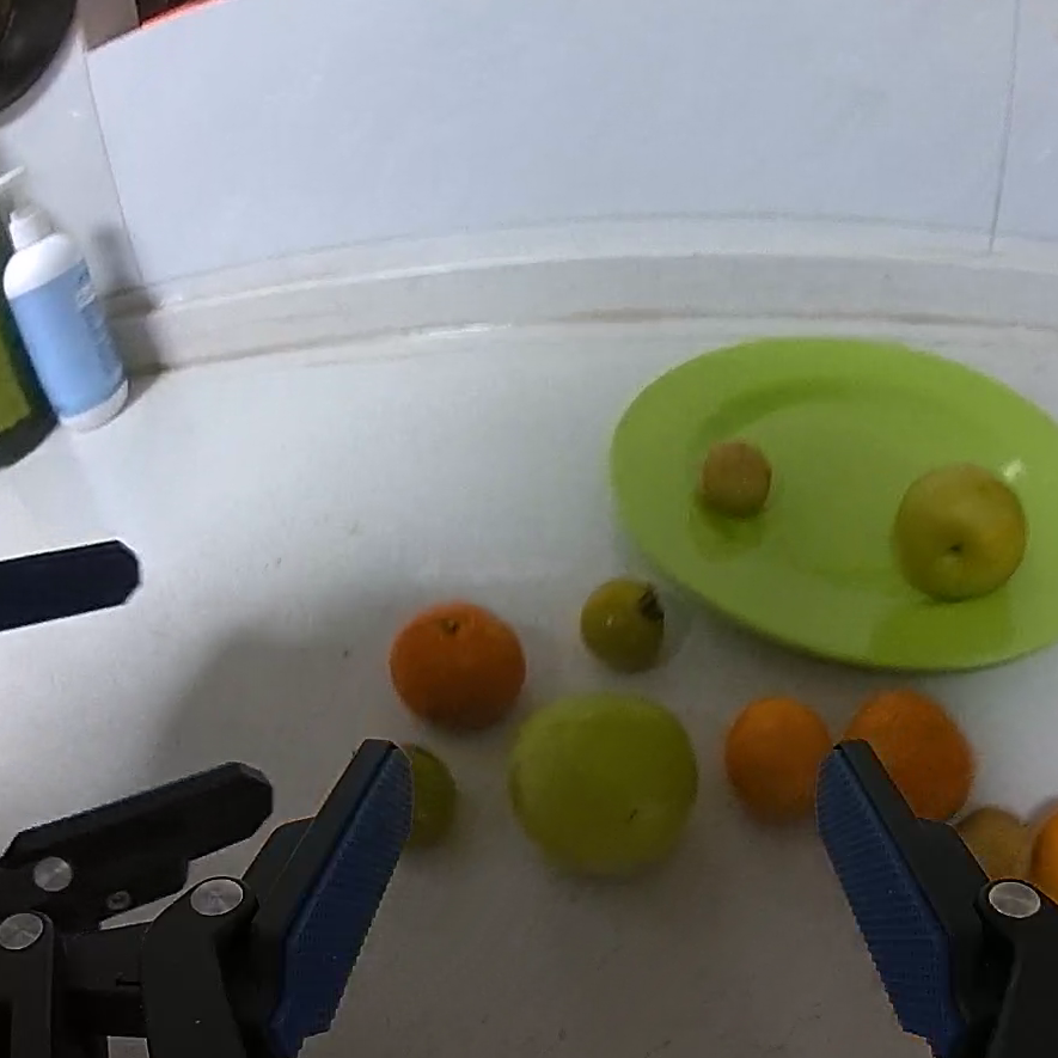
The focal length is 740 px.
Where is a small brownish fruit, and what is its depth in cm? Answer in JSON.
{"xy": [737, 478], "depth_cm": 27.9}
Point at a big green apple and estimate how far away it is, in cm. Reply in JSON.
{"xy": [601, 783], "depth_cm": 16.9}
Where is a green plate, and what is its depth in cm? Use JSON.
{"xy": [844, 398], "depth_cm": 35.1}
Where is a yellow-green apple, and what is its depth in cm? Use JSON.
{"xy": [960, 532], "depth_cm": 22.7}
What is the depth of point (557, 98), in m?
0.36
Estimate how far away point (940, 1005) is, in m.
0.06
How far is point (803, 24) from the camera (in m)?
0.33
